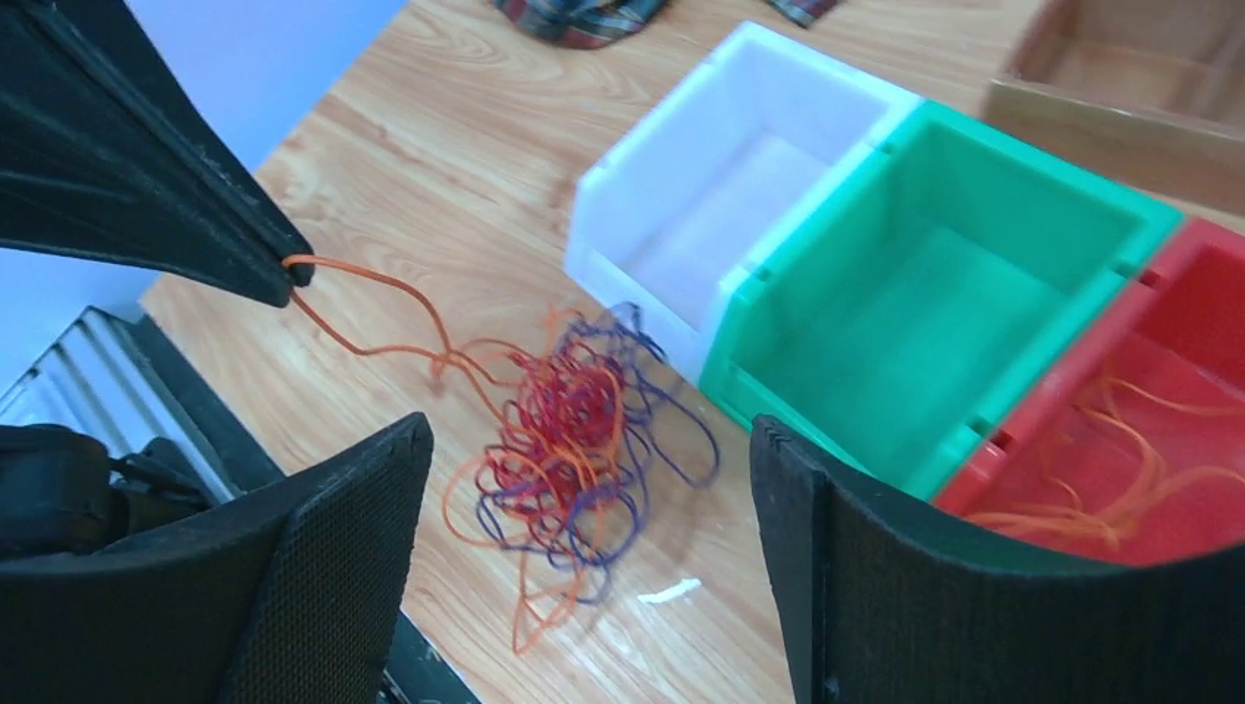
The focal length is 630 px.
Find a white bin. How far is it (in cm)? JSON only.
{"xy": [733, 160], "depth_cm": 42.8}
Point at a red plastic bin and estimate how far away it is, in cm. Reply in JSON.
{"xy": [1147, 377], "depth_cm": 30.0}
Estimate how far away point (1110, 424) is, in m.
0.297
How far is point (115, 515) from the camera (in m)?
0.365
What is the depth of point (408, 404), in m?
0.438
